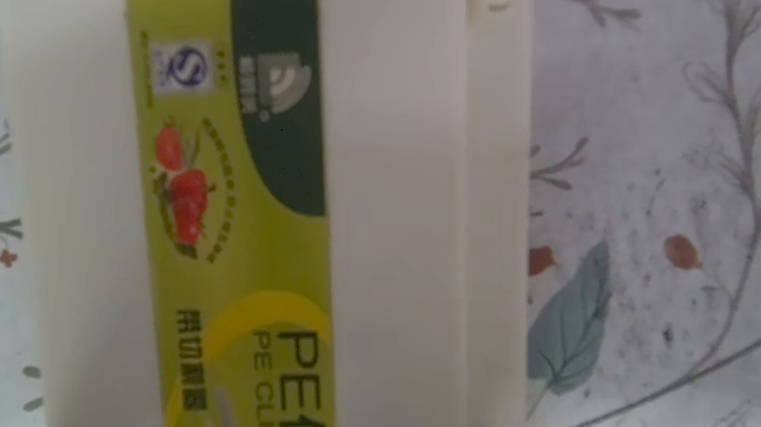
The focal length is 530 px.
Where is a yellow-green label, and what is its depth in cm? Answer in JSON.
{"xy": [225, 44], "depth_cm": 8.2}
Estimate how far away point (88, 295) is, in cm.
9.0
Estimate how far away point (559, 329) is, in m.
0.117
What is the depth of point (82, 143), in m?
0.086
